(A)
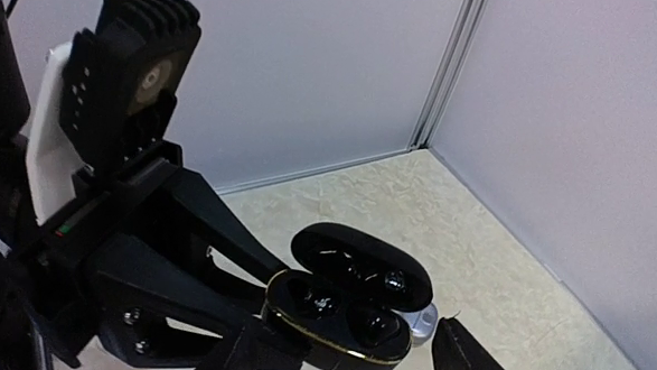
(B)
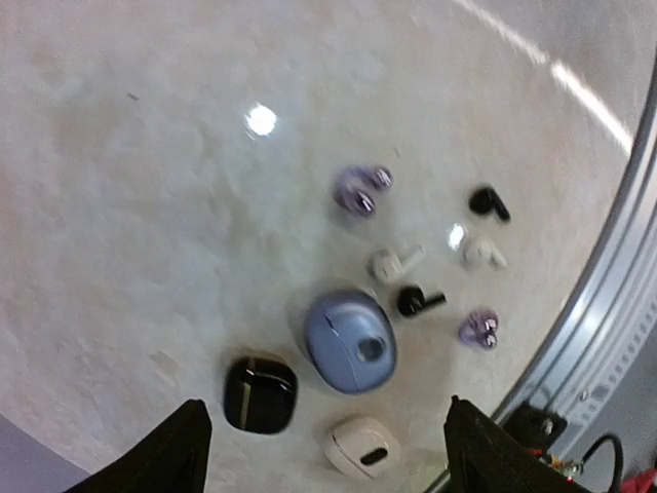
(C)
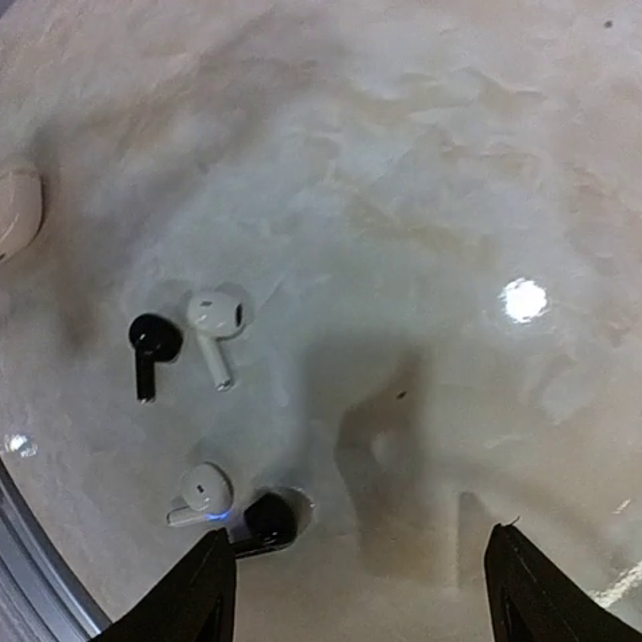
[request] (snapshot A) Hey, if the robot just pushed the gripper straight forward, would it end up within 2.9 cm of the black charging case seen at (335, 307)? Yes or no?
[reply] yes
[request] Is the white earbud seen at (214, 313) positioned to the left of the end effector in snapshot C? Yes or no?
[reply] yes
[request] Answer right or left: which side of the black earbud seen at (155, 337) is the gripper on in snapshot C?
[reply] right
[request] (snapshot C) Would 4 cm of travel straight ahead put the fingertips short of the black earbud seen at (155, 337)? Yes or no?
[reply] yes
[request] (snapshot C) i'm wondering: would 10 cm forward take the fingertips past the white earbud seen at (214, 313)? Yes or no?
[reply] yes
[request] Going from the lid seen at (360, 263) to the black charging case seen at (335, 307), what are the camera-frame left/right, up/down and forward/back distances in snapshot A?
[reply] left 0.8 cm, then down 1.4 cm, then back 0.7 cm
